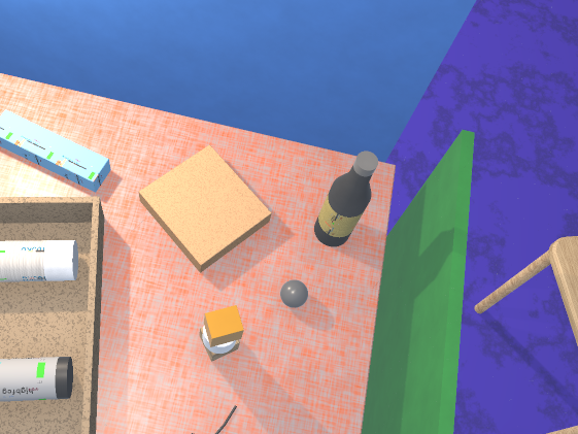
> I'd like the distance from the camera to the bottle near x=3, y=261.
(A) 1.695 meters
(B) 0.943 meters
(B) 0.943 meters
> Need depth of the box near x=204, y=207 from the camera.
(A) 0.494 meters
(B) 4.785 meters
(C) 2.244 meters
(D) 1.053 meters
(D) 1.053 meters
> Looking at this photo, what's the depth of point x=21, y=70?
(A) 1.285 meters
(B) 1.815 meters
(A) 1.285 meters
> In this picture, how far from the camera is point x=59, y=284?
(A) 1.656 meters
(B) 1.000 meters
(B) 1.000 meters
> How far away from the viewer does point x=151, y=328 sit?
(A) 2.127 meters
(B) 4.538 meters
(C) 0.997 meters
(C) 0.997 meters
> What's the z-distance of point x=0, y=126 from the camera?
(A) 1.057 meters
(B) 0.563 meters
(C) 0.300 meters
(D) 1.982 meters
(A) 1.057 meters
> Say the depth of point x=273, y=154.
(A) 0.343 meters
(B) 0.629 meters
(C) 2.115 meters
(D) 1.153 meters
(D) 1.153 meters
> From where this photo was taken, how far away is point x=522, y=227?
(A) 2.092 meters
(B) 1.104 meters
(A) 2.092 meters
